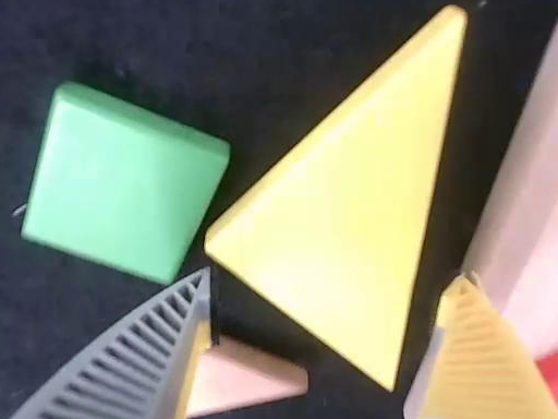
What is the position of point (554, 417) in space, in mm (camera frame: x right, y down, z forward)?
(45, 34, 84)

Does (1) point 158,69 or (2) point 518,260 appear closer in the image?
(1) point 158,69

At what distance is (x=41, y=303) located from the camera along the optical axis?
12.1 cm

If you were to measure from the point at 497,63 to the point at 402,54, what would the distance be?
19 millimetres

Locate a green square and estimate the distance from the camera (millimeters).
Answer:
(123, 181), 99 millimeters

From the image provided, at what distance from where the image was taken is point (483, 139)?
108 millimetres

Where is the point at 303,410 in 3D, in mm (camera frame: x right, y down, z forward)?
(7, 60, 149)

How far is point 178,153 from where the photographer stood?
9.7 centimetres

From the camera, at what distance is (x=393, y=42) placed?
0.313 ft

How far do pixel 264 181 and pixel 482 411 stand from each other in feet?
0.191

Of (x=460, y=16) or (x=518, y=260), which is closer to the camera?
(x=460, y=16)

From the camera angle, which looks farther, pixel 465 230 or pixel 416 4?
pixel 465 230

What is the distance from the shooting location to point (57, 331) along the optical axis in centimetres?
12.5

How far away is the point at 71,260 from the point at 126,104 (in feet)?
0.138

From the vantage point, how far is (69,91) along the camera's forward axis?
9.1 cm

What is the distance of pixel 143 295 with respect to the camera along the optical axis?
123mm

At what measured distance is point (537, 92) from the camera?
10.0cm

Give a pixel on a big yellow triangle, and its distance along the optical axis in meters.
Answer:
(351, 226), 0.111 meters

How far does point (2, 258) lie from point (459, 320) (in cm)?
10.4
